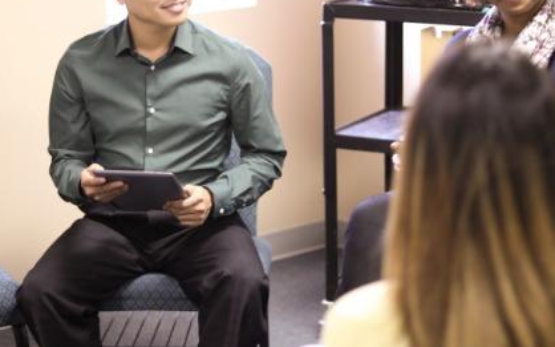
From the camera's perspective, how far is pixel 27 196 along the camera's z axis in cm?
395

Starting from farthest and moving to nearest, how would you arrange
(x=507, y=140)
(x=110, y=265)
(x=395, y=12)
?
(x=395, y=12) > (x=110, y=265) > (x=507, y=140)

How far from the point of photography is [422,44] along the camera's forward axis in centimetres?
391

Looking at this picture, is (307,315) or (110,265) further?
(307,315)

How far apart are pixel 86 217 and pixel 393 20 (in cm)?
114

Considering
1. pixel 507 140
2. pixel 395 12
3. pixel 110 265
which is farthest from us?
pixel 395 12

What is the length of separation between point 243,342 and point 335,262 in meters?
1.04

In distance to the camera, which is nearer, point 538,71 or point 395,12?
point 538,71

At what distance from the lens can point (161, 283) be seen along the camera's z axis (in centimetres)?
303

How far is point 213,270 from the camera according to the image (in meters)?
2.98

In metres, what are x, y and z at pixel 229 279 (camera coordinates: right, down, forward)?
(-0.11, 0.25, 2.95)

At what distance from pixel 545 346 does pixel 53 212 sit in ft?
9.54

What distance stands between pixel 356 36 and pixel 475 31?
1.54m

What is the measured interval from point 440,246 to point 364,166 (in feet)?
10.9

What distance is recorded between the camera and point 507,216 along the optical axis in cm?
128

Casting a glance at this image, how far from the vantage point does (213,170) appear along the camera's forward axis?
10.5 feet

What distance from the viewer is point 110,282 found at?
3.03 m

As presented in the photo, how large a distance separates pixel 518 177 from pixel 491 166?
0.11 feet

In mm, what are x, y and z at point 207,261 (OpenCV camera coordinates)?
(-169, 213, 3025)

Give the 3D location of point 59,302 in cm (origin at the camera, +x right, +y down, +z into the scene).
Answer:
(-52, 31, 297)

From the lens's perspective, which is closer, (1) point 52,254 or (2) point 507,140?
(2) point 507,140

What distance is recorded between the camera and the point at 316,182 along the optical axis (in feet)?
15.3

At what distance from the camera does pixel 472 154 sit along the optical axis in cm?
127
